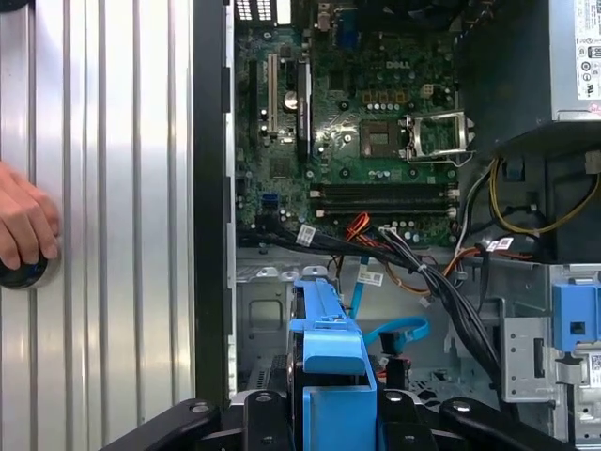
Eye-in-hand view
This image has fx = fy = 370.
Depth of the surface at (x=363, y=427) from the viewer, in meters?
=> about 0.103 m
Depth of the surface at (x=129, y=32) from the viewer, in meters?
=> about 0.428 m
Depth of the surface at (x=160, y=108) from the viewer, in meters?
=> about 0.428 m
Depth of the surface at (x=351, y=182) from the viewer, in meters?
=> about 0.412 m
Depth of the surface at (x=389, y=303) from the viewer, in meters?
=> about 0.426 m
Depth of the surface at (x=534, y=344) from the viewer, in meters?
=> about 0.266 m
